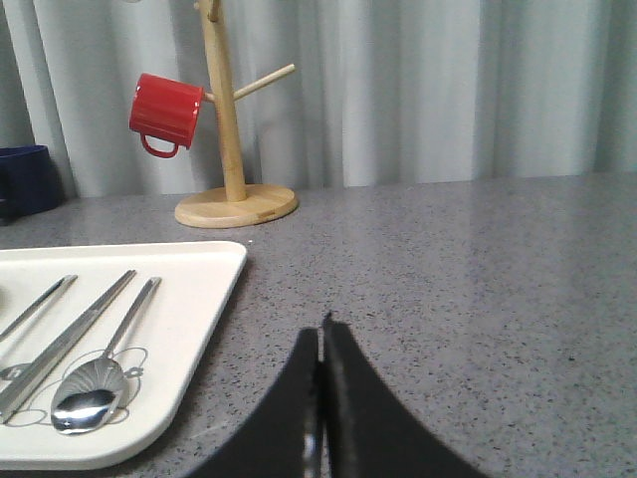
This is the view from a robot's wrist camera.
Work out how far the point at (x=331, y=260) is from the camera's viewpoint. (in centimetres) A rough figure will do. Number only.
44
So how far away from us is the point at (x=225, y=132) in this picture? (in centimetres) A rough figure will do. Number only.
57
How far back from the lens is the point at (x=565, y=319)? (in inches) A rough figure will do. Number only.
13
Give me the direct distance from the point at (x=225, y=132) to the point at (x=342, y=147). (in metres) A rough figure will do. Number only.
0.17
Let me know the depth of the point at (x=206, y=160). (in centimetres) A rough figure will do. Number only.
69
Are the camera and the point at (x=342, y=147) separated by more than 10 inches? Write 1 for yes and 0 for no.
1
